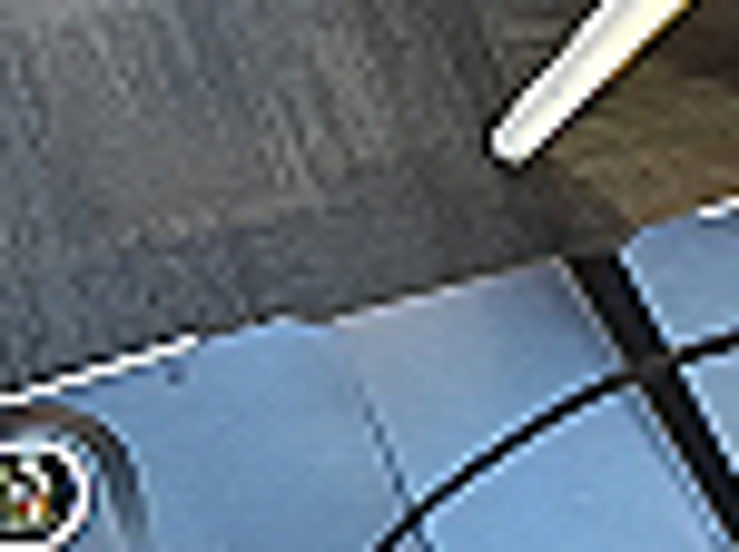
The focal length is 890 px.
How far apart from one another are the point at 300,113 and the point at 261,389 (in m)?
0.436

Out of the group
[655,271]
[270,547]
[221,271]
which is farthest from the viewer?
[221,271]

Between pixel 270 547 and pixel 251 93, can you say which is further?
pixel 251 93

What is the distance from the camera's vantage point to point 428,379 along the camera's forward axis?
1.639ft

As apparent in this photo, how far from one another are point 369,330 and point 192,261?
32.1cm

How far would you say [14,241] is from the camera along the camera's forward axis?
75.8 centimetres

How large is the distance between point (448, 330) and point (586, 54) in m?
0.379

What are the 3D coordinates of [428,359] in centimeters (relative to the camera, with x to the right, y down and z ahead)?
(3.5, 4.9, 50.6)

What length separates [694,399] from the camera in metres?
0.522

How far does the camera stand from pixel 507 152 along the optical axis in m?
0.894

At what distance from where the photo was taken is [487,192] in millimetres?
887

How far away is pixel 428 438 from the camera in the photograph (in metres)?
0.482

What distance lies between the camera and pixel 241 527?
46.0 centimetres

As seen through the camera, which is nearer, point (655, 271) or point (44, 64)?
point (655, 271)

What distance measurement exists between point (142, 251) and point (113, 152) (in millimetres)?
96

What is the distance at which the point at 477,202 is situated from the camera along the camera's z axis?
0.879m

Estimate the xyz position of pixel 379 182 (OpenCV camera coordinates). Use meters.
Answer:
(0.011, -0.088, 0.861)

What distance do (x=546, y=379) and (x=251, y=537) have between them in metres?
0.194

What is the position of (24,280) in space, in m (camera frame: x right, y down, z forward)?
(-0.282, 0.006, 0.747)

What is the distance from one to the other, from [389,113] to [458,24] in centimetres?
14.0

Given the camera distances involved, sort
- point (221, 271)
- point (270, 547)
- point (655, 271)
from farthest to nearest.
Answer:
1. point (221, 271)
2. point (655, 271)
3. point (270, 547)

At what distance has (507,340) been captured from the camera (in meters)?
0.524

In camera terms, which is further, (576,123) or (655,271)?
(576,123)
